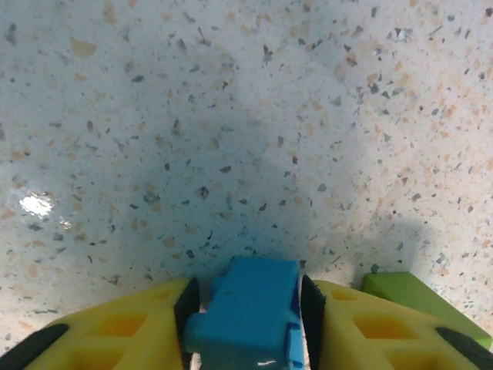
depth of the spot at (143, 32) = 0.071 m.
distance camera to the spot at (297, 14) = 0.076 m.
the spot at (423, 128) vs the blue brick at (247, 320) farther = The spot at (423, 128).
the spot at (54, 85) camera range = 0.070 m.
